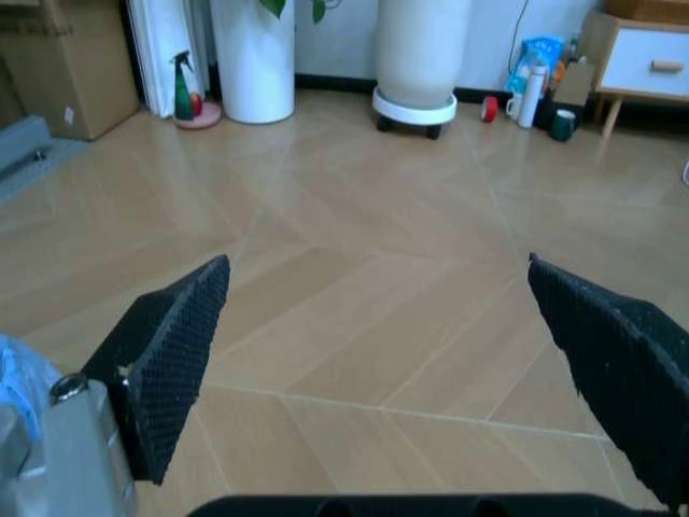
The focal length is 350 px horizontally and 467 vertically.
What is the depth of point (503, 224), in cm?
113.5
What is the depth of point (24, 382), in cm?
38.4
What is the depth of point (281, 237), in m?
1.05
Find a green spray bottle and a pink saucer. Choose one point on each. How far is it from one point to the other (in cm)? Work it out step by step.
Green spray bottle: pixel (183, 102), depth ~ 156.0 cm
Pink saucer: pixel (211, 112), depth ~ 167.5 cm
Offset in the image plane ~ 8.4 cm
Depth offset = 167.5 - 156.0 = 11.5 cm
Distance = sqrt(offset in the image plane**2 + depth offset**2) = sqrt(8.4**2 + 11.5**2) = 14.2 cm
